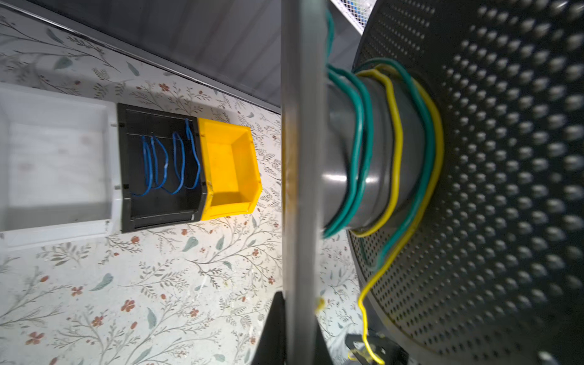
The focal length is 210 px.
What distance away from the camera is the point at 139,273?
34.6cm

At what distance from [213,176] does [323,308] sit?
455mm

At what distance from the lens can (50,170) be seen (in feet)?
1.00

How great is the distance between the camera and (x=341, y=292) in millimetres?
670

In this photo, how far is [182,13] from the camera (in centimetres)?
40.5

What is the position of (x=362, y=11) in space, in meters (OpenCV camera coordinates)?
(0.110, -0.251, 0.332)

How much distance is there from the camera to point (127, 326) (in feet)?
1.05

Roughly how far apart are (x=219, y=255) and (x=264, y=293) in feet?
0.46

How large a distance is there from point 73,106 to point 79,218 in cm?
15.0

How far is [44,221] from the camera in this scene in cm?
28.8

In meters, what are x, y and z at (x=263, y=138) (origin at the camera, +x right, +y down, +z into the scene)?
(-0.082, -0.117, 0.612)

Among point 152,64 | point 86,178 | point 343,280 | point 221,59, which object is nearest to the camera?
point 86,178

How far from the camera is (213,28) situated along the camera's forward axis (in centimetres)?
44.1

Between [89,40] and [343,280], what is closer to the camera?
[89,40]

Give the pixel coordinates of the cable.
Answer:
[397,137]

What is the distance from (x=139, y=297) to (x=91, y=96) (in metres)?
0.33

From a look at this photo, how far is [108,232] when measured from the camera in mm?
305

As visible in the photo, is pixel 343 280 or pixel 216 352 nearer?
pixel 216 352
